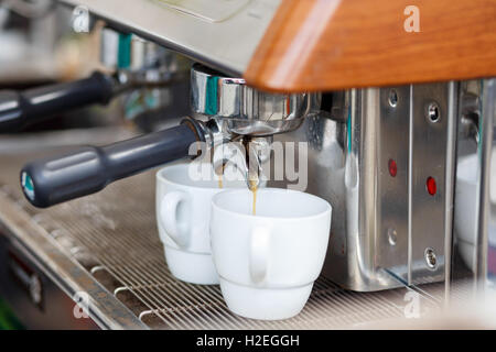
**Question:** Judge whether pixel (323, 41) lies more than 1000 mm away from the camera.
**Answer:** no

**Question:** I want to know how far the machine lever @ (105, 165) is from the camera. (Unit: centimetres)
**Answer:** 69.4

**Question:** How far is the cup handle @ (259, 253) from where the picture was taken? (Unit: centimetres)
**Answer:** 69.3

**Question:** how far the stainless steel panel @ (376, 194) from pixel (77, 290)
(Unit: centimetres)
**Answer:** 20.3

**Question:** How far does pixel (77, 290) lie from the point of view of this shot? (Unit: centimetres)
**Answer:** 78.7

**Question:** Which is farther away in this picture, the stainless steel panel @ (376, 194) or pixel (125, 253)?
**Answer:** pixel (125, 253)

